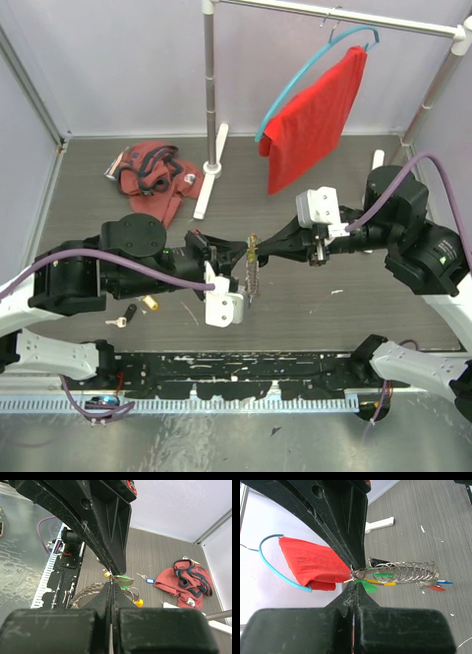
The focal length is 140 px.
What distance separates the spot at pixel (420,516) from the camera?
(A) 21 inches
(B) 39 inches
(A) 21 inches
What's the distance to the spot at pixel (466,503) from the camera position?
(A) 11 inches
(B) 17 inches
(B) 17 inches
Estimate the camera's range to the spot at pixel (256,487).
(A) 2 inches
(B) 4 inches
(B) 4 inches
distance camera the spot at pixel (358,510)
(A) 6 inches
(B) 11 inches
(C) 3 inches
(A) 6 inches
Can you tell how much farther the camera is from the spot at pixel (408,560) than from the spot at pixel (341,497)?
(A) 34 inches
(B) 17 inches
(B) 17 inches
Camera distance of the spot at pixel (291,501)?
4 inches
